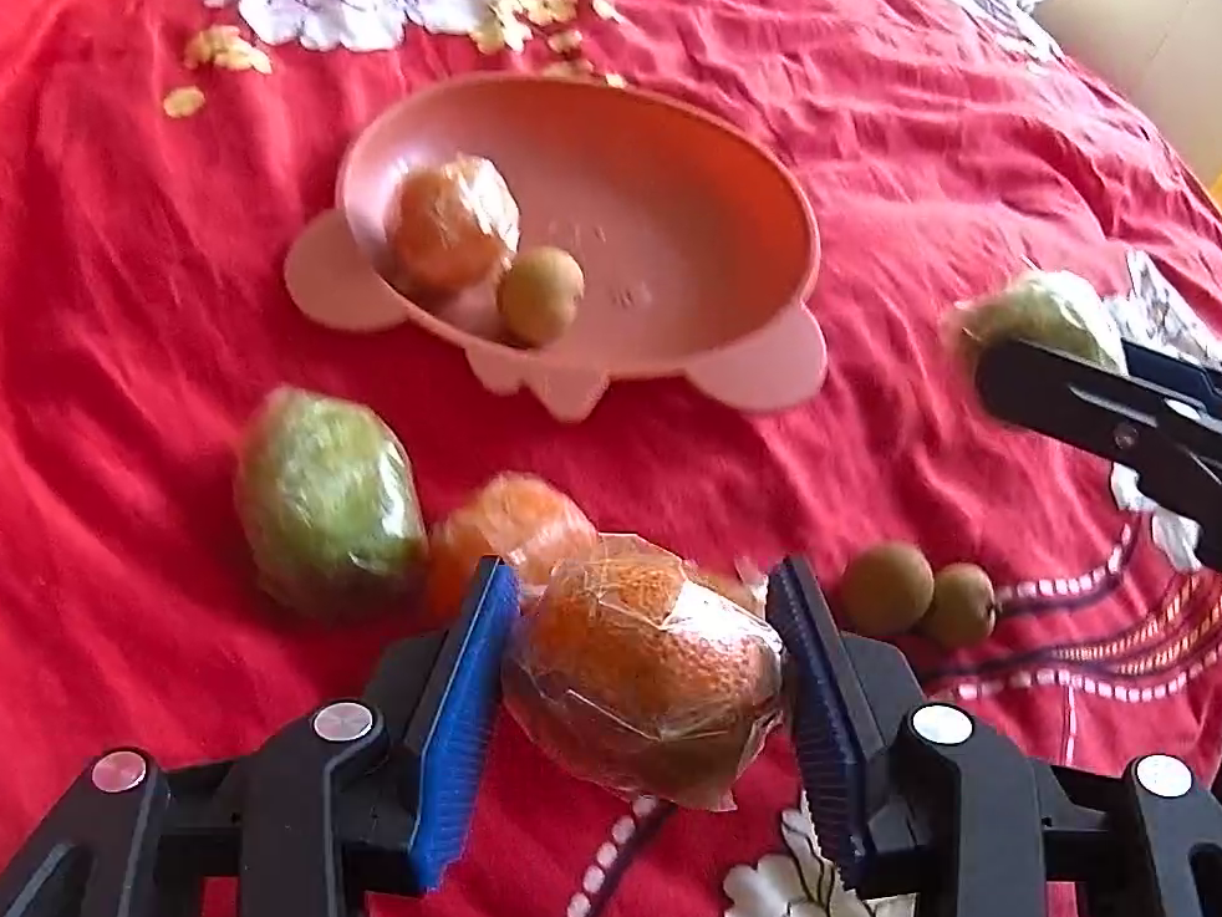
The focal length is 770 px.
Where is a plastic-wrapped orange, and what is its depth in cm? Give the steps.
Position in the image: (517, 519)
Endpoints: (425, 597), (568, 497)
Span in the image = √((568 - 425)² + (597 - 497)²) = 174 px
Real span ≈ 4.0 cm
Distance = focal length · real span / span in the image = 770 · 4.0 / 174 = 17.7 cm
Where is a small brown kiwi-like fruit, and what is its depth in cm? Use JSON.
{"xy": [884, 591], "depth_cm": 19.8}
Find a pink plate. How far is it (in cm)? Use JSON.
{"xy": [690, 232], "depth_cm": 27.2}
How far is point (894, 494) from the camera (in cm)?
23.3
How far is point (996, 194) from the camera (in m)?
0.369
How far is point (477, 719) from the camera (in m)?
0.090
